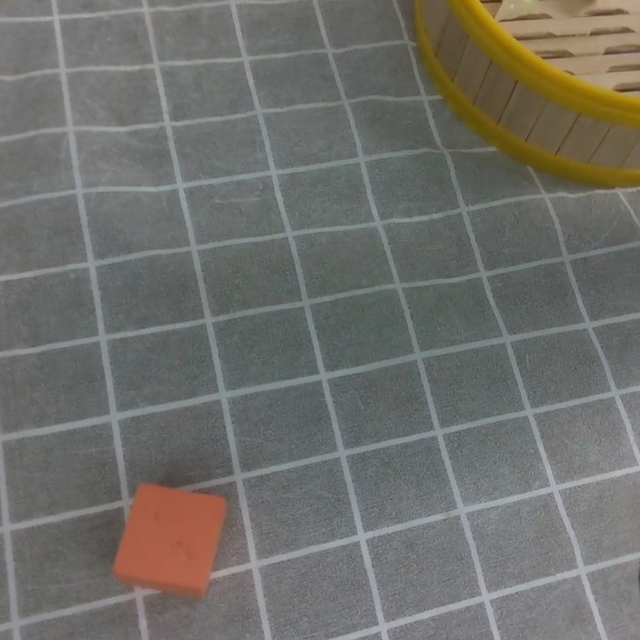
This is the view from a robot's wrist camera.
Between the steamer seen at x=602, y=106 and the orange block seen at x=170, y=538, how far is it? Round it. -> 0.29 m
